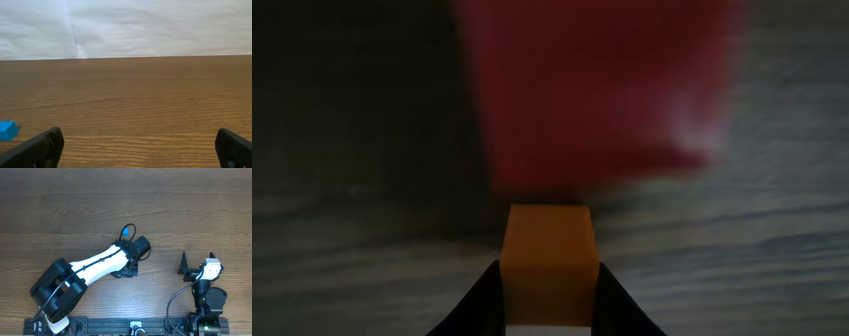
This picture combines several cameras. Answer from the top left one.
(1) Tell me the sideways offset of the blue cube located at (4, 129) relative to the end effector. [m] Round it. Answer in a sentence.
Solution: The lateral offset of the blue cube located at (4, 129) from the gripper fingertips is 0.25 m left.
